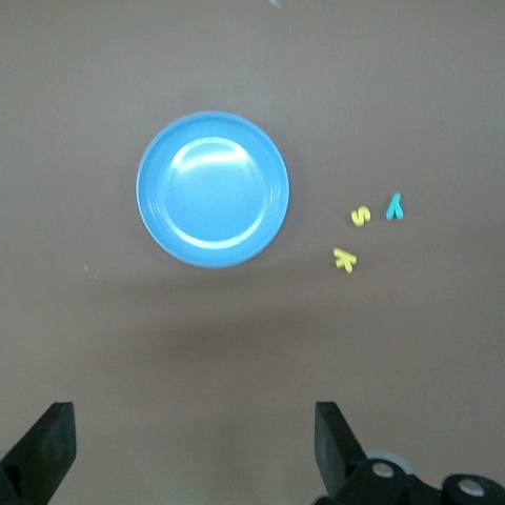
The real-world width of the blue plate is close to twenty centimetres.
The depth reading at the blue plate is fifty-four centimetres.
